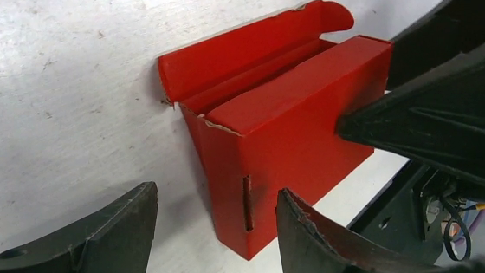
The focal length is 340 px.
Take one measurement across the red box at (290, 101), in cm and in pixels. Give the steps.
Actual span ≈ 10.8 cm
Opposite edges: (261, 20), (324, 194)
Span in pixels = √((324 - 261)² + (194 - 20)²) = 185 px
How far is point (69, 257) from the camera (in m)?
0.07
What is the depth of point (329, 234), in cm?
9.0
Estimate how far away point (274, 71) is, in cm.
20.4
